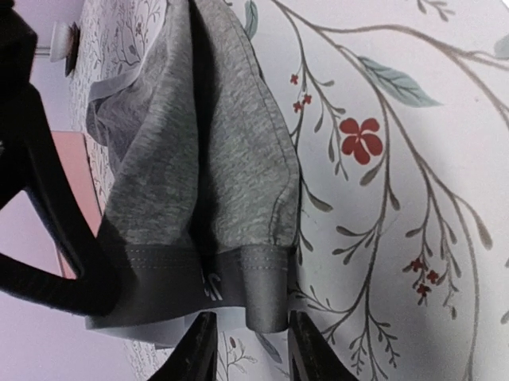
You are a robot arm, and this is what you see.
Input: Tell me the horizontal and vertical moves to align the end effector with the cloth at (199, 228).
Output: left 0.026 meters and up 0.015 meters
Input: Tell me how far into the scene the cloth at (199, 228) sits, measured from the camera.
Output: about 0.127 meters
